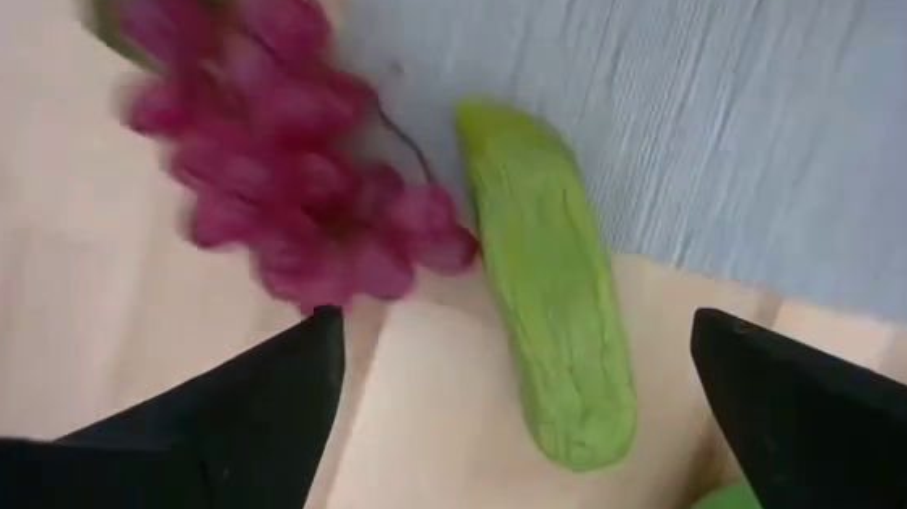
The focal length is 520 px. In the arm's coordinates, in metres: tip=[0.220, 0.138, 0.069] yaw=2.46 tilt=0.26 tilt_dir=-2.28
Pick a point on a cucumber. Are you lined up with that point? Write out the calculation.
Cucumber: at (548, 323)
Spot straight below the gripper: (512, 285)
Gap right in the picture ≈ 0.011 m
Gap up in the picture ≈ -0.012 m
Picture right, in the arm's axes = (cos(yaw), sin(yaw)) = (cos(2.46), sin(2.46)) = (-0.777, 0.630)
Picture up, in the arm's axes = (-sin(yaw), cos(yaw)) = (-0.630, -0.777)
Move = gap right * picture right + gap up * picture up = 0.011 * (-0.777, 0.630) + (-0.012) * (-0.630, -0.777) = (-0.001, 0.016) m
New position = tip + move = (0.220, 0.138) + (-0.001, 0.016) = (0.219, 0.154) m
Length of the move = sqrt((-0.001)^2 + 0.016^2) = 0.016 m
Lined up (within 0.02 m)? 0.016 < 0.02, so yes
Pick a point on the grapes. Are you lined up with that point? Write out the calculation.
Grapes: at (272, 201)
Spot straight below the gripper: (512, 285)
Gap right in the picture ≈ -0.068 m
Gap up in the picture ≈ 0.025 m
Picture right, in the arm's axes = (cos(yaw), sin(yaw)) = (cos(2.46), sin(2.46)) = (-0.777, 0.630)
Picture up, in the arm's axes = (-sin(yaw), cos(yaw)) = (-0.630, -0.777)
Move = gap right * picture right + gap up * picture up = -0.068 * (-0.777, 0.630) + 0.025 * (-0.630, -0.777) = (0.037, -0.062) m
New position = tip + move = (0.220, 0.138) + (0.037, -0.062) = (0.257, 0.076) m
Length of the move = sqrt(0.037^2 + (-0.062)^2) = 0.072 m
Lined up (within 0.02 m)? 0.072 >= 0.02, so no
